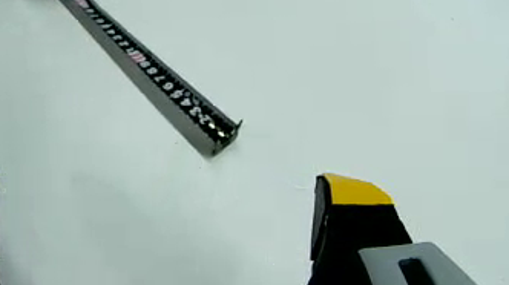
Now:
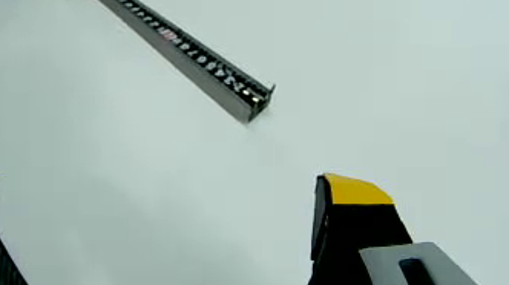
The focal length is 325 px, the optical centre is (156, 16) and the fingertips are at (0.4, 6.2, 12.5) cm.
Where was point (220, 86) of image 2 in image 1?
[184, 117]
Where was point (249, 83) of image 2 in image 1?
[215, 115]
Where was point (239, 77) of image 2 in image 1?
[206, 108]
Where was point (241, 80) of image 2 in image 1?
[207, 112]
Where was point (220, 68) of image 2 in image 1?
[186, 96]
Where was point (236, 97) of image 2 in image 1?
[201, 130]
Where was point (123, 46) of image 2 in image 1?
[94, 62]
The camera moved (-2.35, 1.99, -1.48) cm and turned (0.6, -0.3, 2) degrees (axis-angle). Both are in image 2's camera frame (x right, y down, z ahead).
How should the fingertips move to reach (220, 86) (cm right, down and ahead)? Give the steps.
In image 1: (184, 117)
Lens distortion: small
Without the rotation = (184, 117) rotated by (-0.6, 0.3, -2) degrees = (189, 120)
Parallax in y = 120 - 86 = 34 px
Pixels from centre = 120 - 16 = 104 px
Depth = (focal length * move down - pixels from centre * move ahead) / parallax = (325 * 1.99 - 104 * (-1.48)) / 34 = (646.75 - (-153.92)) / 34 = 800.67 / 34 = 23.5 cm
Right of the camera ≈ 4.8 cm
Down from the camera ≈ 5.2 cm
From the fingertips = (right, down, depth) - fingertips = (4.8, 5.2, 23.5) - (0.4, 6.2, 12.5) = (4.4, -1.0, 11.0) cm
Is that point where the fingertips would close? no
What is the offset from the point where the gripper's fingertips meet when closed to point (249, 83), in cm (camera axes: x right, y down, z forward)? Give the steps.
In image 1: (215, 115)
Lens distortion: small
Without the rotation = (215, 115) rotated by (-0.6, 0.3, -2) degrees = (220, 117)
Parallax in y = 117 - 83 = 34 px
Pixels from centre = 117 - 16 = 101 px
Depth = (focal length * move down - pixels from centre * move ahead) / parallax = (325 * 1.99 - 101 * (-1.48)) / 34 = (646.75 - (-149.48)) / 34 = 796.23 / 34 = 23.4 cm
Right of the camera ≈ 7.0 cm
Down from the camera ≈ 5.0 cm
From the fingertips = (right, down, depth) - fingertips = (7.0, 5.0, 23.4) - (0.4, 6.2, 12.5) = (6.6, -1.2, 10.9) cm
Is that point where the fingertips would close? no
